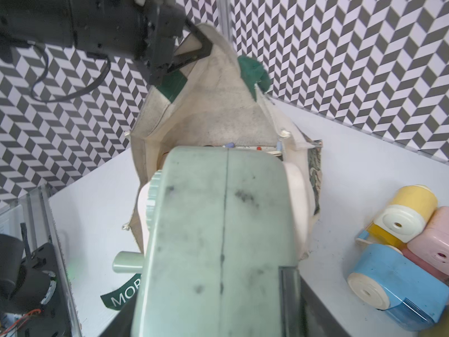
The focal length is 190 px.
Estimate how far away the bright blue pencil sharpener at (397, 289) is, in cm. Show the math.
Physical span ≈ 6.8 cm
Edges: (383, 310), (415, 264)
Span in pixels = √((415 − 383)² + (310 − 264)²) = 56 px
Distance from the camera = focal length × physical span ÷ span in pixels = 190 × 6.8 ÷ 56 = 23.1 cm
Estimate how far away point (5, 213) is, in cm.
47.8
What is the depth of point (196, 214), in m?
0.08
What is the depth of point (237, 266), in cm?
6.9
